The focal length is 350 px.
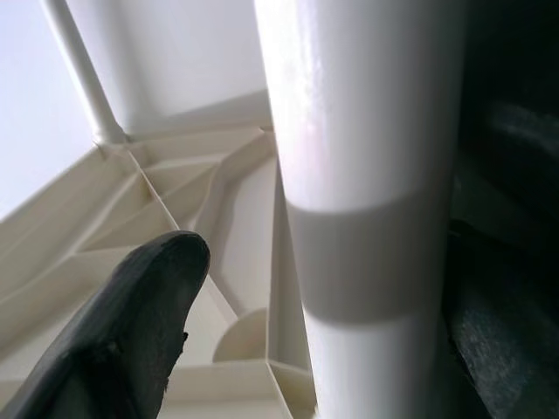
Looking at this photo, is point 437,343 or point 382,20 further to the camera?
point 437,343

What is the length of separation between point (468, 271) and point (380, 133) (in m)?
0.036

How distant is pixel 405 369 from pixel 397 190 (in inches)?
1.76

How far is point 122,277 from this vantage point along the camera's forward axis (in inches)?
2.71

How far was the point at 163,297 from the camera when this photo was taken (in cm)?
7.2

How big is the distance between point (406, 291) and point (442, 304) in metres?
0.014

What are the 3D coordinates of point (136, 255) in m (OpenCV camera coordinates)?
(-0.032, 0.011, 0.077)

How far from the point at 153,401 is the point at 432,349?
0.200ft

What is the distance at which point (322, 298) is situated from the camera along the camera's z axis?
0.246ft

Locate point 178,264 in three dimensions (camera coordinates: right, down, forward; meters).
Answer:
(-0.024, 0.014, 0.082)

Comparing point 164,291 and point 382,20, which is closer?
point 382,20

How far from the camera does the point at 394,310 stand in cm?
7.0

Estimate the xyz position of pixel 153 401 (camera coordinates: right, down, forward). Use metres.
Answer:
(-0.025, 0.038, 0.068)

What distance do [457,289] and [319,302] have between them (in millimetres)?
29

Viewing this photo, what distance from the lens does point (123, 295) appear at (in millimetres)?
64

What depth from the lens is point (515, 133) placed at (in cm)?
6.4

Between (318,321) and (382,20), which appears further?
(318,321)

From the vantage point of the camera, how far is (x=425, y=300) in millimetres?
71

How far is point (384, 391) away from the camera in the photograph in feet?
0.270

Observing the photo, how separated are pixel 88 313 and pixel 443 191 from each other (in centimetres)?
6.7

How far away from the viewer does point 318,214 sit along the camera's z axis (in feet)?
0.218
